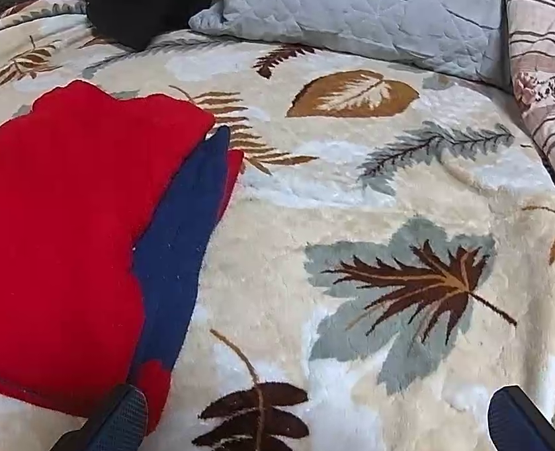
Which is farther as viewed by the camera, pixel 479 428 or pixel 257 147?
pixel 257 147

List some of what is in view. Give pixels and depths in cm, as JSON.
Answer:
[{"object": "garment", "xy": [43, 240], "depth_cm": 19.9}, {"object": "dark blue panel", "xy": [182, 240], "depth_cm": 24.2}]

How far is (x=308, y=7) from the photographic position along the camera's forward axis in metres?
0.492

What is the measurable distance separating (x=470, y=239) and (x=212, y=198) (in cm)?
19.5

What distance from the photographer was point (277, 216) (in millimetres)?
295

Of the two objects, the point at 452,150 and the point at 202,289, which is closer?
the point at 202,289

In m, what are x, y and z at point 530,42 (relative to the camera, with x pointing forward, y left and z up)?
(0.436, -0.334, 0.262)

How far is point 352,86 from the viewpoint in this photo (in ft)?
1.509

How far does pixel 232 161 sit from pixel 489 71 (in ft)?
1.426

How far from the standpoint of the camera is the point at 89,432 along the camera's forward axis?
0.259 feet

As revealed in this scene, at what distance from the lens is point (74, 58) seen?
49.7 cm

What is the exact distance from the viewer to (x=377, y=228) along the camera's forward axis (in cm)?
29.1

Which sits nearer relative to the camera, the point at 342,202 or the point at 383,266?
the point at 383,266

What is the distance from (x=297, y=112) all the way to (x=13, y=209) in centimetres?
28.7

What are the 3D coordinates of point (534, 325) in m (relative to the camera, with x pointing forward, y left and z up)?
(0.213, -0.161, -0.060)

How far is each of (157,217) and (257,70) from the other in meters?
0.296

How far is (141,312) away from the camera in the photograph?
0.650 ft

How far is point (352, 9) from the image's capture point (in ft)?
1.608
